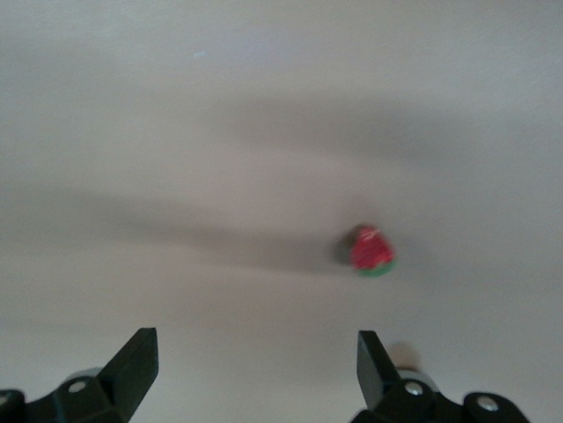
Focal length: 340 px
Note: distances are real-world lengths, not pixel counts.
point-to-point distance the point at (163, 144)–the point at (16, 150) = 10.0 centimeters.
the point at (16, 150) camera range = 22.9 centimeters.
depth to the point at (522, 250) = 28.0 centimeters.
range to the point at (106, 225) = 25.4 centimeters.
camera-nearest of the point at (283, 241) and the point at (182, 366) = The point at (283, 241).
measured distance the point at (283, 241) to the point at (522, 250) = 19.8 centimeters.
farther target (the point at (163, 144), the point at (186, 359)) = The point at (186, 359).
